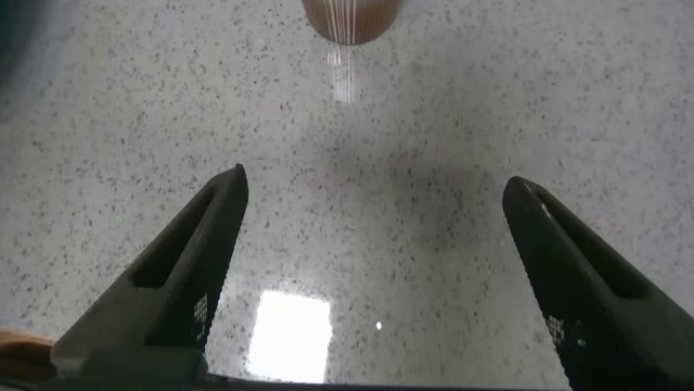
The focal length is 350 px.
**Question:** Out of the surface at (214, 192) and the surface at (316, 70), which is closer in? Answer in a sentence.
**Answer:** The surface at (214, 192) and the surface at (316, 70) differ in depth, and the closer of them is the surface at (214, 192).

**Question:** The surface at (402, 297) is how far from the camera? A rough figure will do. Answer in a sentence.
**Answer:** In this image, the depth of the surface at (402, 297) is roughly 25 centimeters.

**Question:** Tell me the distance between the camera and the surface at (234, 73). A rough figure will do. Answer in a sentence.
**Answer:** In this image, the depth of the surface at (234, 73) is roughly 26 centimeters.

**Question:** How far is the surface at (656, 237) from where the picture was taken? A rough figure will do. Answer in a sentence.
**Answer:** From the viewpoint of this photo, the surface at (656, 237) is 25 centimeters away.

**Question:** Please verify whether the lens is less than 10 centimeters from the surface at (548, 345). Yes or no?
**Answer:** No

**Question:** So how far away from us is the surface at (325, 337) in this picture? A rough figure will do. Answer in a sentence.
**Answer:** The depth at the surface at (325, 337) is 25 centimeters.

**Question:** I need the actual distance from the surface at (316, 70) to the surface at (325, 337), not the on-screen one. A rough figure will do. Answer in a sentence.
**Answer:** Measured point to point, the surface at (316, 70) and the surface at (325, 337) are 20 centimeters apart.

